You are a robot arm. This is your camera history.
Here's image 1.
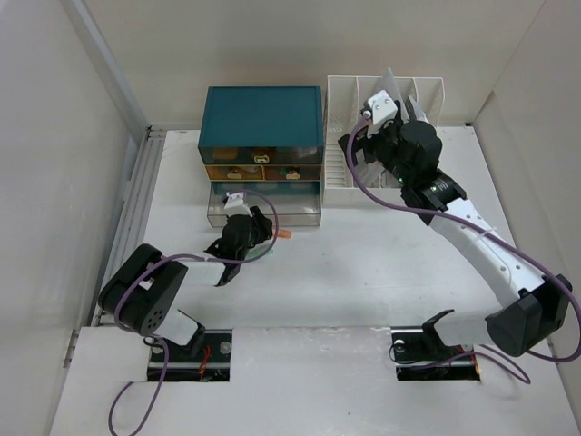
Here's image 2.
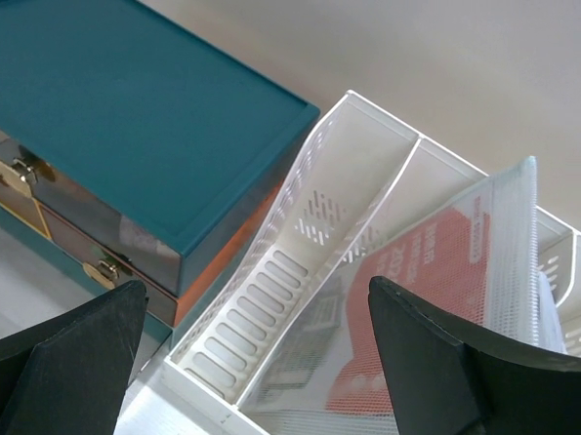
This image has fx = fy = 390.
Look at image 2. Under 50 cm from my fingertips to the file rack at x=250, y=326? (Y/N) Y
